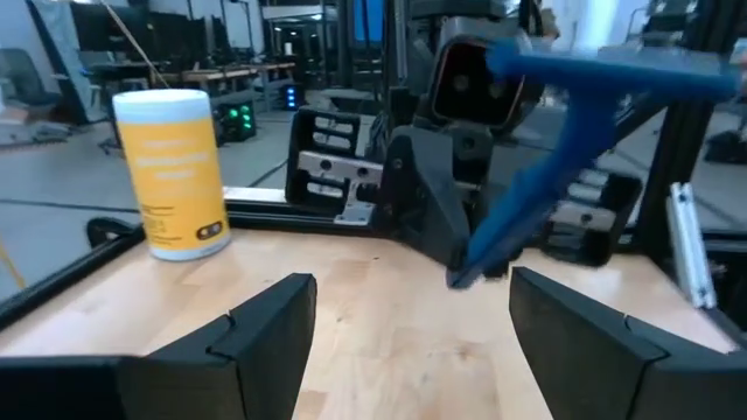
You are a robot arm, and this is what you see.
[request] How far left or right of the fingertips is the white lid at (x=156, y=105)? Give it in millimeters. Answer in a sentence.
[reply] I need to move sideways to line up with the white lid at (x=156, y=105), and the move is 264mm left.
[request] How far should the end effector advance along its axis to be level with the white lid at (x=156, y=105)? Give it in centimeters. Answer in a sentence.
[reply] Along the tool axis, the white lid at (x=156, y=105) sits beyond the tool tip by 35.0cm.
